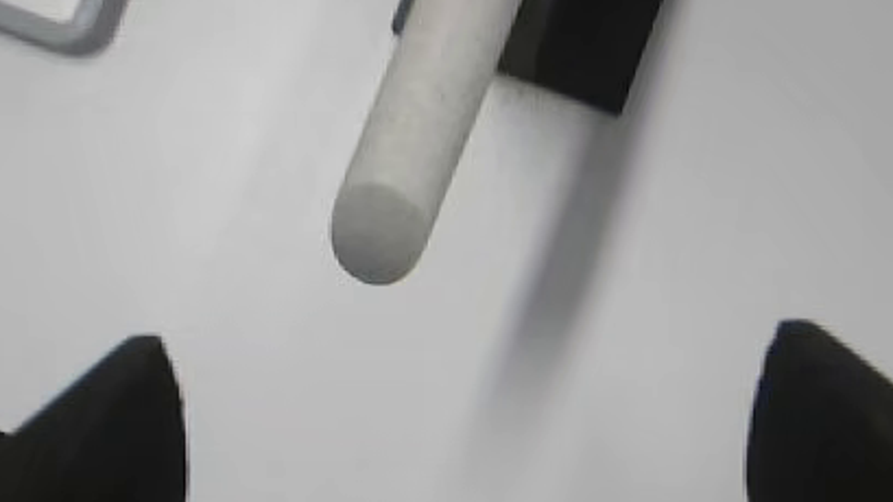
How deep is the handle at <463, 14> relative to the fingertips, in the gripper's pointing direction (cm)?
8.9 centimetres
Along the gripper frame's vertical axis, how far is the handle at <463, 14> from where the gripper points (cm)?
2.3 centimetres up
